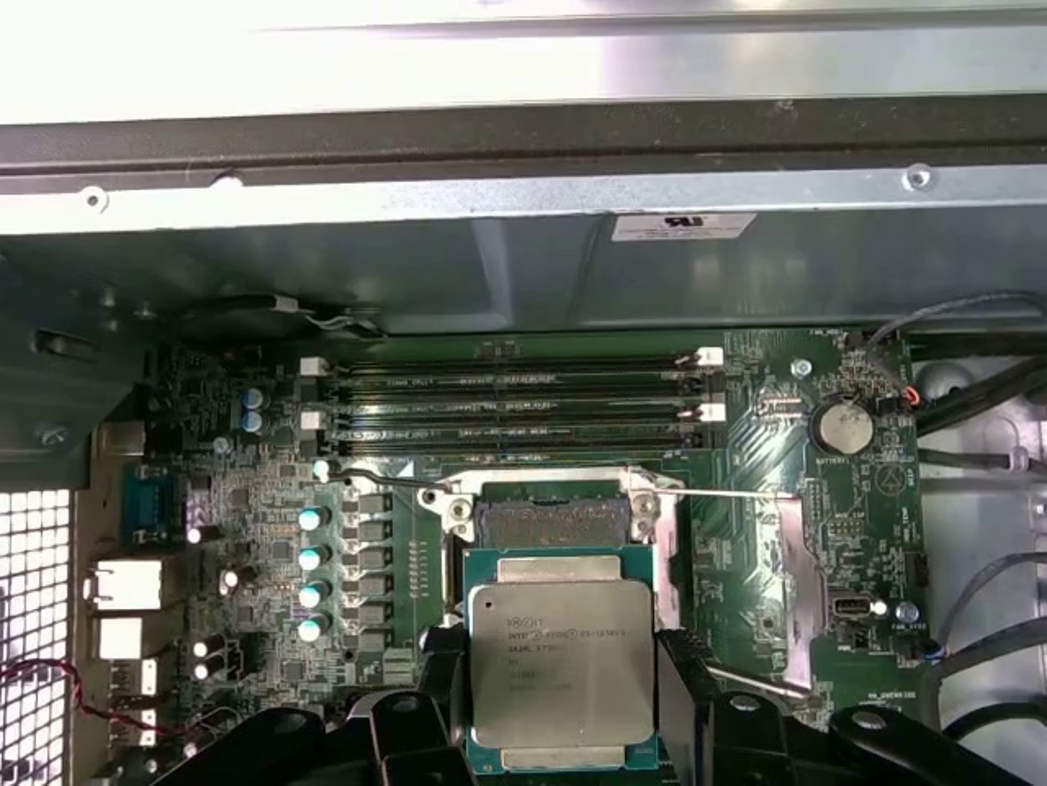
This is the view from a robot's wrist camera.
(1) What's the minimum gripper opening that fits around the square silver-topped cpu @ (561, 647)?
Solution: About 4.0 cm.
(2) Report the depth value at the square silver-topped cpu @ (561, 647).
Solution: About 14.2 cm.
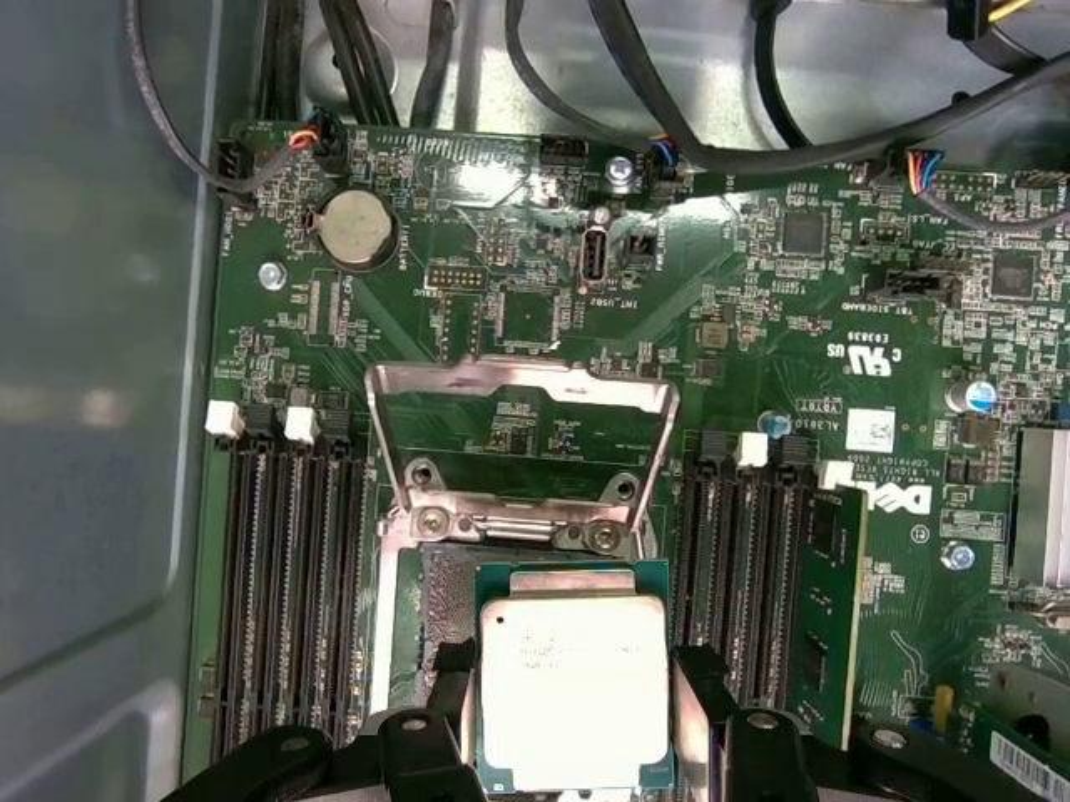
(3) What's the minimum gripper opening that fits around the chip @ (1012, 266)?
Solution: About 1.1 cm.
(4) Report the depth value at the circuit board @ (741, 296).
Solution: About 18.2 cm.
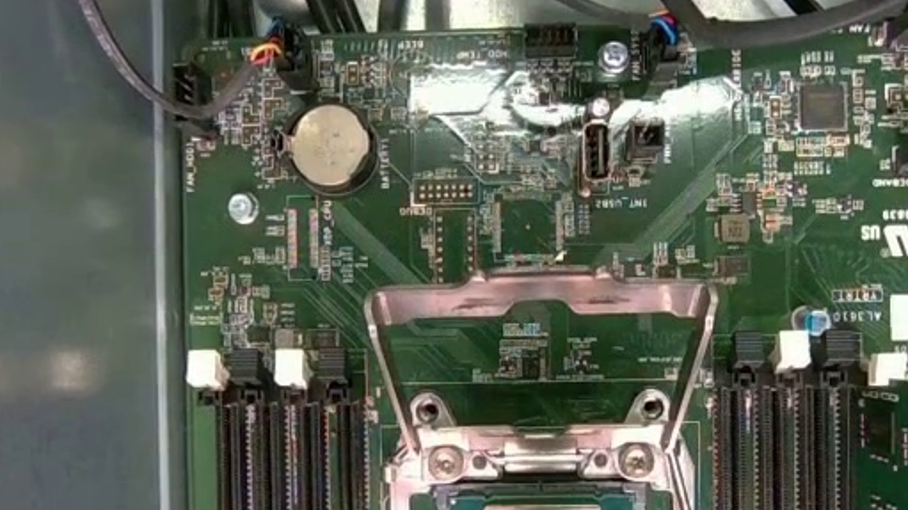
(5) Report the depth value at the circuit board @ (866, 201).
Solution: About 17.4 cm.
